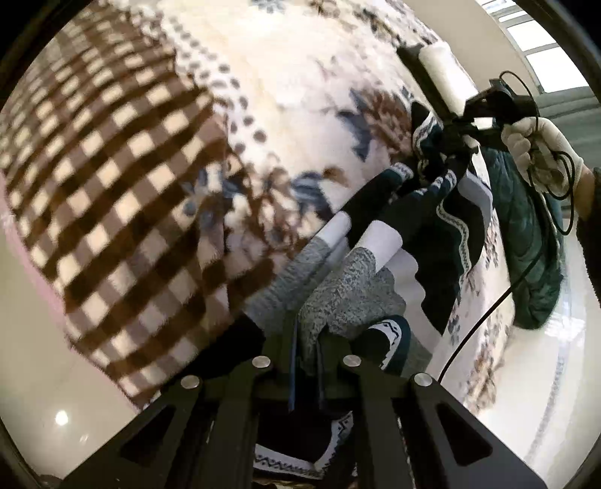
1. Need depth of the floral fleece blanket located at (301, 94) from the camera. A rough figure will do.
I'd say 17 centimetres.
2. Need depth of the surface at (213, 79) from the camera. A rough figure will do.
I'd say 13 centimetres.
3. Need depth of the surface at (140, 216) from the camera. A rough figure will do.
I'd say 11 centimetres.
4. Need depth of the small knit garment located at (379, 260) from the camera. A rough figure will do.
I'd say 15 centimetres.
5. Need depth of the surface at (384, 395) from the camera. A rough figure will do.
I'd say 6 centimetres.
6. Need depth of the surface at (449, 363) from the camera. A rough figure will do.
I'd say 27 centimetres.
